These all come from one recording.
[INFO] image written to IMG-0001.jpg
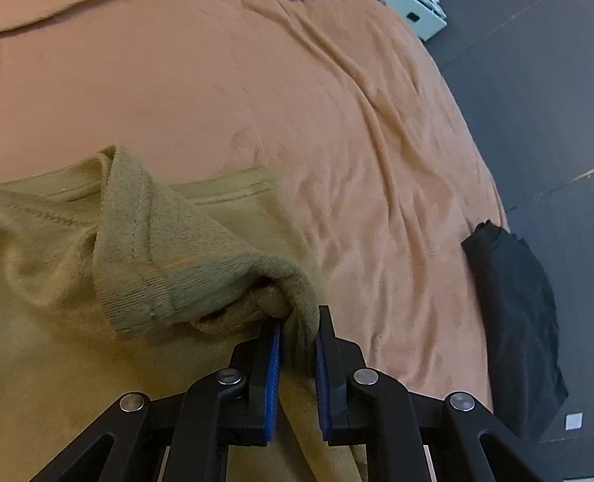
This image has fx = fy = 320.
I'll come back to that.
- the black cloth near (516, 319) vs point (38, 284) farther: the black cloth near (516, 319)
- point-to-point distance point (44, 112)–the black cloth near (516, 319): 477 mm
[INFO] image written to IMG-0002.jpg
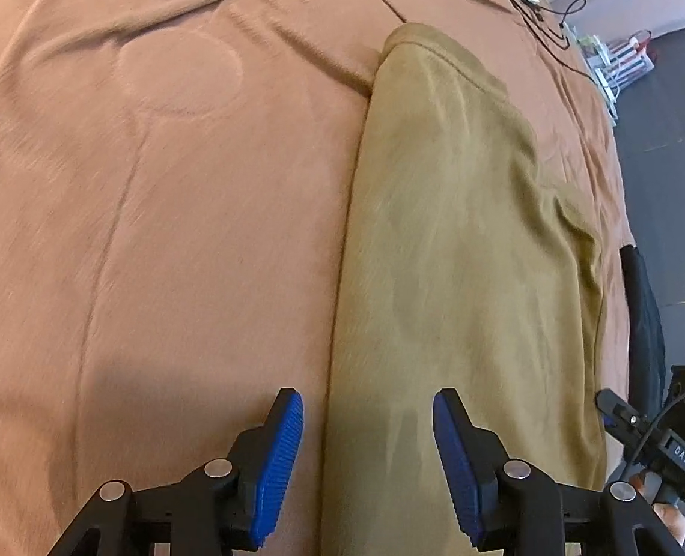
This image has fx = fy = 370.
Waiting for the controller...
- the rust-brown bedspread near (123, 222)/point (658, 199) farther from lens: point (658, 199)
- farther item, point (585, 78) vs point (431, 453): point (585, 78)
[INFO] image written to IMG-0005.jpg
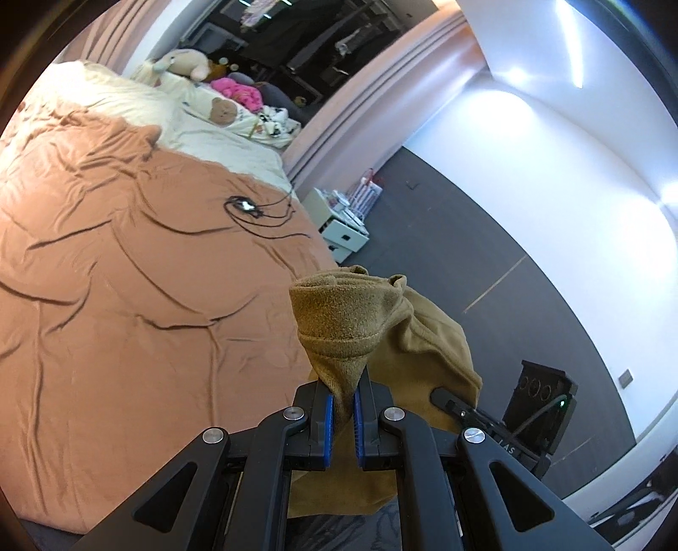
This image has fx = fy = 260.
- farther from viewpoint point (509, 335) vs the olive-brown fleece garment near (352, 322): point (509, 335)
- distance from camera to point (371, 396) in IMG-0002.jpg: 129 mm
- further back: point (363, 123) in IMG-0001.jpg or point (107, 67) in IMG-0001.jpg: point (363, 123) in IMG-0001.jpg
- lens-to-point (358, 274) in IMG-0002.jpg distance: 140 mm
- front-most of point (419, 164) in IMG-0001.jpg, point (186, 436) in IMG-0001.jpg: point (186, 436) in IMG-0001.jpg
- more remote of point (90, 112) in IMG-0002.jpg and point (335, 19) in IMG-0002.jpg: point (335, 19) in IMG-0002.jpg
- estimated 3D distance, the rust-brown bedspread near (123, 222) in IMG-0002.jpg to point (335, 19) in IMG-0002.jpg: 170 mm
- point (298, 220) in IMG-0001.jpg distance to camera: 195 mm
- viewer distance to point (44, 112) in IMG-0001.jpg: 125 mm
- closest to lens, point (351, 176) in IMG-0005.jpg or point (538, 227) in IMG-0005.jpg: point (538, 227) in IMG-0005.jpg
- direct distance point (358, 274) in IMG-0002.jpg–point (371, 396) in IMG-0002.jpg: 45 mm
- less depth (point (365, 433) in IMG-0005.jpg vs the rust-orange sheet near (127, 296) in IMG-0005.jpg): point (365, 433) in IMG-0005.jpg
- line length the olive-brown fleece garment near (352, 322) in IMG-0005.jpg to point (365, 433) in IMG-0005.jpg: 39 mm
